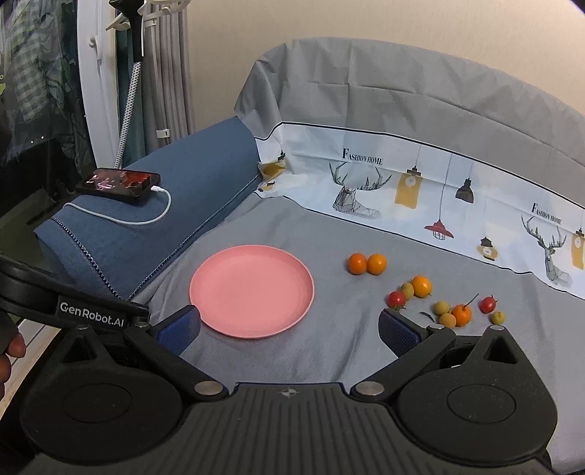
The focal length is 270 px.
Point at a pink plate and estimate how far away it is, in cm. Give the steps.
Position in the image: (246, 291)
Edges: (189, 291), (314, 291)
Size in pixels = 314 - 189 = 125 px
Real size: about 20.1 cm
Depth = focal length * real size / size in pixels = 270 * 20.1 / 125 = 43.4 cm
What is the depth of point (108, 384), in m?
0.050
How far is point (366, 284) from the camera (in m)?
0.479
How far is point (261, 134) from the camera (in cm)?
71.2
